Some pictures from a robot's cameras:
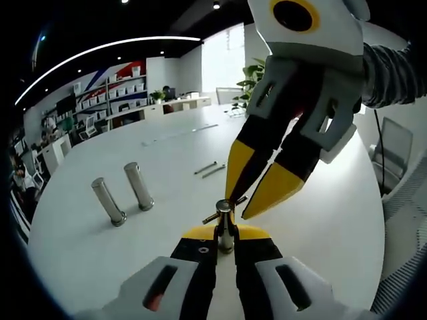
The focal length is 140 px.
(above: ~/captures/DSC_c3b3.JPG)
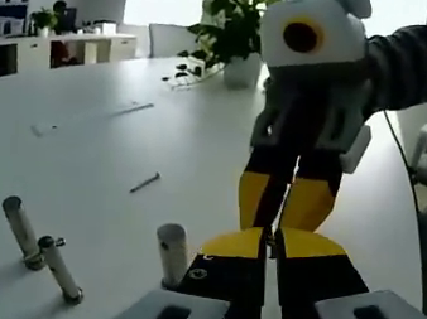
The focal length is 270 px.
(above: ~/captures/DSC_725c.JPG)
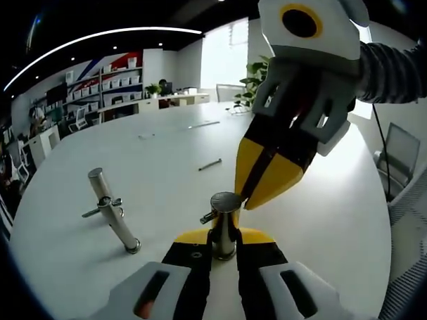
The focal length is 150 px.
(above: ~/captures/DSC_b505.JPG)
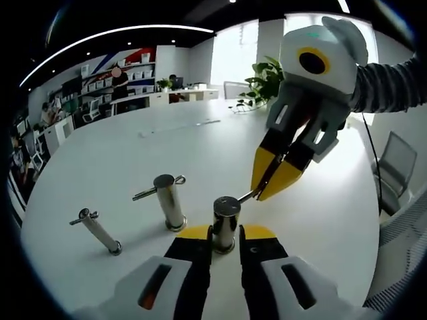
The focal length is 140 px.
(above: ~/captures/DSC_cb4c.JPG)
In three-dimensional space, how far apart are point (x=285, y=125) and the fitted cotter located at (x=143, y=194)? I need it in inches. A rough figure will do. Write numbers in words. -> six inches
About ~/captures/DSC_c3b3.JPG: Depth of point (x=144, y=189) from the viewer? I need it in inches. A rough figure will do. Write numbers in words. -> six inches
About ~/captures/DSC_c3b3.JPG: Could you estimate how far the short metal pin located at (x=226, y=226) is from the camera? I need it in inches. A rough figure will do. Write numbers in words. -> four inches
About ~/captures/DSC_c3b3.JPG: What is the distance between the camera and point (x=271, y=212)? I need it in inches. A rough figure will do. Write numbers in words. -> six inches
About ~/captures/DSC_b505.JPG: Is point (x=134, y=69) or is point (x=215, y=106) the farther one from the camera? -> point (x=134, y=69)
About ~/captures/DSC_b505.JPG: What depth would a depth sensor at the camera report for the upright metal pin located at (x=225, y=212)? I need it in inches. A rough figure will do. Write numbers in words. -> three inches
